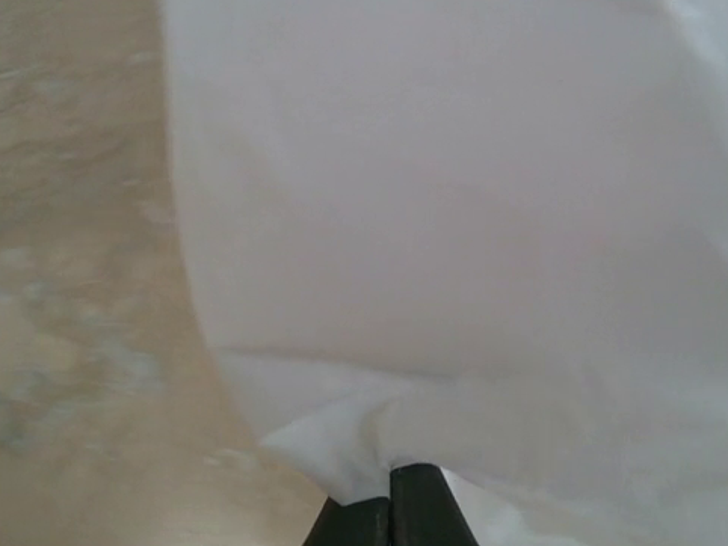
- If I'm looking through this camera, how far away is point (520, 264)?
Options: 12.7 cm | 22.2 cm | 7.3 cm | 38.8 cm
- 22.2 cm
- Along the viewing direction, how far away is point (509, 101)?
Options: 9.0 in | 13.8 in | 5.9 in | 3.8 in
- 9.0 in
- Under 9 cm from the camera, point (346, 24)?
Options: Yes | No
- No
